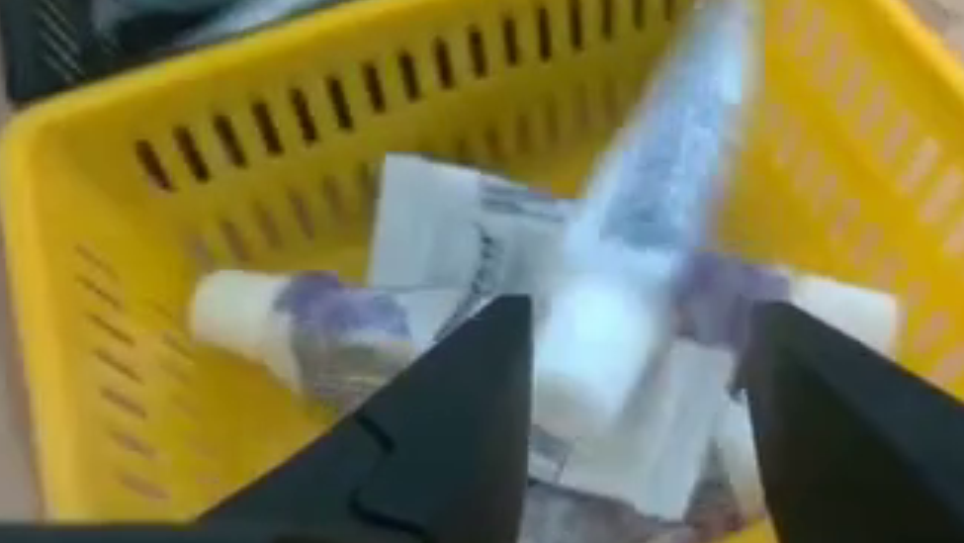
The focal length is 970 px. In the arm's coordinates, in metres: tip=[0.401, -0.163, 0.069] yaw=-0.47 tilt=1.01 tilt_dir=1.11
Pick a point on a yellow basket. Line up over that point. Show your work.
Yellow basket: at (102, 161)
Going straight down, the gripper lands at: (642, 494)
Offset right in the image ≈ -0.092 m
Offset up in the image ≈ 0.050 m
Image right, in the arm's axes = (cos(yaw), sin(yaw)) = (cos(-0.47), sin(-0.47)) = (0.892, -0.453)
Image up, in the arm's axes = (-sin(yaw), cos(yaw)) = (0.453, 0.892)
Move = offset right × image right + offset up × image up = -0.092 × (0.892, -0.453) + 0.050 × (0.453, 0.892) = (-0.059, 0.086) m
New position = tip + move = (0.401, -0.163) + (-0.059, 0.086) = (0.342, -0.077) m
Distance to move = √((-0.059)² + 0.086²) = 0.104 m
Lined up before moving (within 0.02 m)? 0.104 ≥ 0.02, so no
